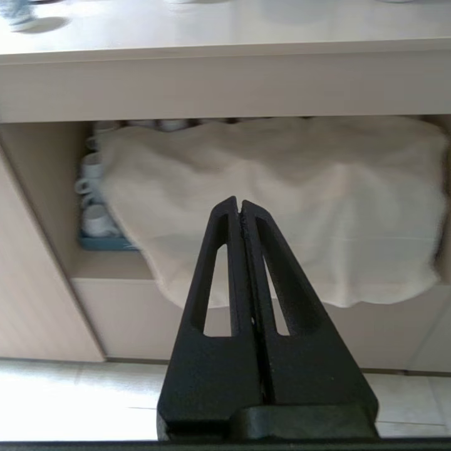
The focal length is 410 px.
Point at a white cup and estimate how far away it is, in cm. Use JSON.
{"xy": [99, 227], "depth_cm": 92.3}
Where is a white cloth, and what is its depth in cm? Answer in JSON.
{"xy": [341, 174], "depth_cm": 77.4}
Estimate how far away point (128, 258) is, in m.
0.923
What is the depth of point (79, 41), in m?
0.557
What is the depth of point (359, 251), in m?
0.814
